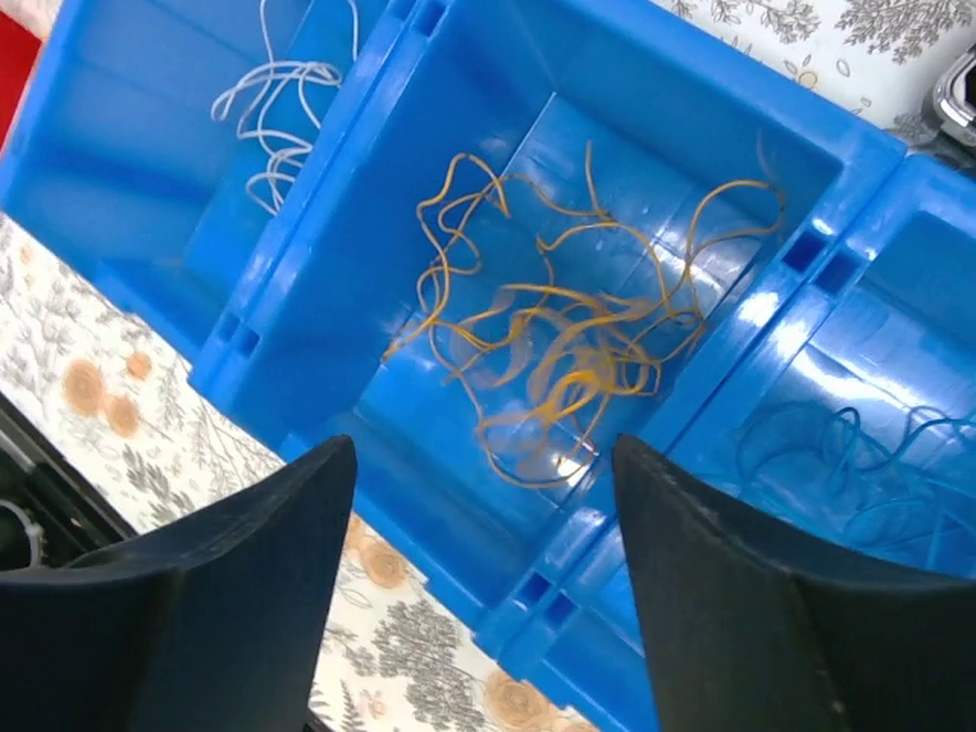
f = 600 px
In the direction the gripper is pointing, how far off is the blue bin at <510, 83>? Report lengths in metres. 0.18m
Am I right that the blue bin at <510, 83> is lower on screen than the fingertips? no
